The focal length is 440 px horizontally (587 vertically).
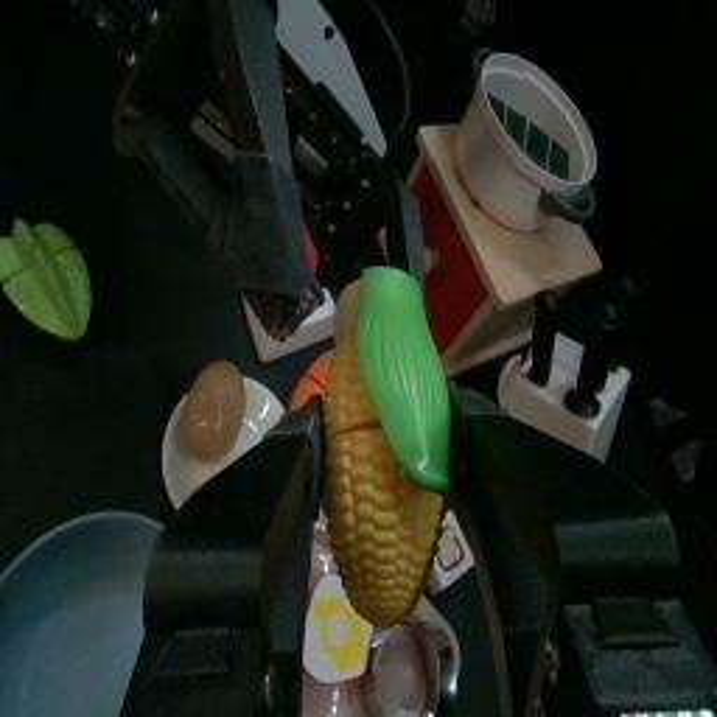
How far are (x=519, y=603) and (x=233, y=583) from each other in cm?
6.9

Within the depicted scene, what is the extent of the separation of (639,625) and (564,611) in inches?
0.44

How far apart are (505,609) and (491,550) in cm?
1.1

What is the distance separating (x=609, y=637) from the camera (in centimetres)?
6.9

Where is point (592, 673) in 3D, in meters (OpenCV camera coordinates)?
(0.035, 0.035, 0.065)

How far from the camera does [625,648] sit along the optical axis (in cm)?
6.7

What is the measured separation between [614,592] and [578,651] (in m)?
0.010

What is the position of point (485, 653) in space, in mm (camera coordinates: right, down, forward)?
(107, 185, 365)

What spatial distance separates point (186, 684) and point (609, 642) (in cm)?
6.6

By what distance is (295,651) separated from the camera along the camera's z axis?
10.2cm

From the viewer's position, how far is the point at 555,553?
72mm

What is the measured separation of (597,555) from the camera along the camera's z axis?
71 millimetres

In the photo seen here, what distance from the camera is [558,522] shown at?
74 millimetres

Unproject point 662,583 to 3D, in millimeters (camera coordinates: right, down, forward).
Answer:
(50, 28, 71)

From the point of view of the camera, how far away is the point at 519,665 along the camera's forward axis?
9.9 centimetres

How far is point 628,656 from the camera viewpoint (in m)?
0.067

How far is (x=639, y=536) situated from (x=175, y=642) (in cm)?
7.7

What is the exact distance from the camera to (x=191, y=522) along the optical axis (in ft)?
0.262
